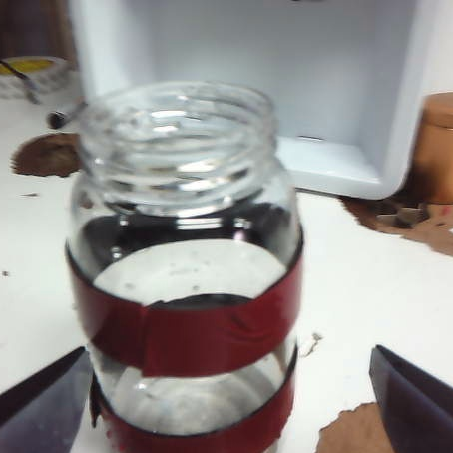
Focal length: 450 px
left or right from the jaws to the copper cylinder seen at (449, 146) = right
camera-to-copper cylinder seen at (449, 146) distance = 31 centimeters
